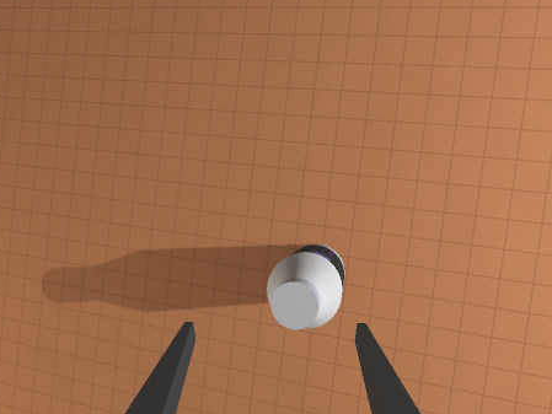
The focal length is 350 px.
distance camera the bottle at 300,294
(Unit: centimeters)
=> 22 cm
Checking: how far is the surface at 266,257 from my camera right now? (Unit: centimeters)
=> 36 cm
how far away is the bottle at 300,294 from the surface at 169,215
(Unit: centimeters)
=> 22 cm
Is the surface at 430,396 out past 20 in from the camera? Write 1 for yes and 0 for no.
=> 0
